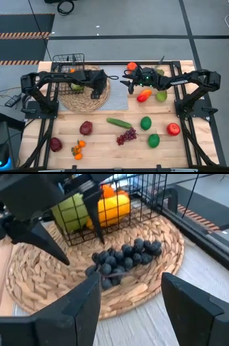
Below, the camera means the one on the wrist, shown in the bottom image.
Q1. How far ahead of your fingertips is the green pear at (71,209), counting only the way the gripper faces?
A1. 0.247 m in the pointing direction.

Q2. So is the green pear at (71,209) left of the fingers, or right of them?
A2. Left.

